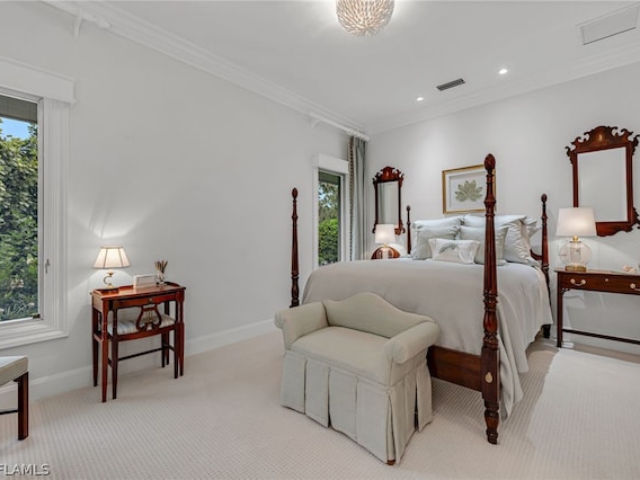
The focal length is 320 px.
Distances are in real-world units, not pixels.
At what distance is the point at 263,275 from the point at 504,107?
11.8 feet

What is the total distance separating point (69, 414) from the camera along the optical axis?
2.13 meters

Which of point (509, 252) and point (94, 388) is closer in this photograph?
point (94, 388)

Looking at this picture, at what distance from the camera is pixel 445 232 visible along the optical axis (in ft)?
11.5

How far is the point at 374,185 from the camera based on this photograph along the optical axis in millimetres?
5140

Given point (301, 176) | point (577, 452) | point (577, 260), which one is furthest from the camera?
point (301, 176)

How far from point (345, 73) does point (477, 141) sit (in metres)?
1.91

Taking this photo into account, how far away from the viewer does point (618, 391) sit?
88.8 inches

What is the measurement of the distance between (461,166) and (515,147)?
25.7 inches

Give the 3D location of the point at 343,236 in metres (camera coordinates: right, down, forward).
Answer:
(0.38, -0.07, 5.13)

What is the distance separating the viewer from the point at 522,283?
2396 mm

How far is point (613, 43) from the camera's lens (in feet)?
9.64

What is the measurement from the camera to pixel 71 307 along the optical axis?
249 cm

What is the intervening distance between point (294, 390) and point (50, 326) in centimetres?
187

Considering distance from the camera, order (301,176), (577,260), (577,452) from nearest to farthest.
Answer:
(577,452) → (577,260) → (301,176)

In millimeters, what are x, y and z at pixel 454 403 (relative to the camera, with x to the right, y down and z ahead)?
(934, 1132, 2173)

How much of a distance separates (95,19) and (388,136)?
376 cm

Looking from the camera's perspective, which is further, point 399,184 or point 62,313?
point 399,184

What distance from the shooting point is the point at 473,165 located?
13.4 ft

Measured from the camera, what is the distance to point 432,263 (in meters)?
2.94

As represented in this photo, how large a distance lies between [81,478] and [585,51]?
505 cm

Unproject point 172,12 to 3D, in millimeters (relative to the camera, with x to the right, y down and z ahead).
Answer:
(-1187, -1843, 2627)

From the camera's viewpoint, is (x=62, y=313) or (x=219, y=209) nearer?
(x=62, y=313)
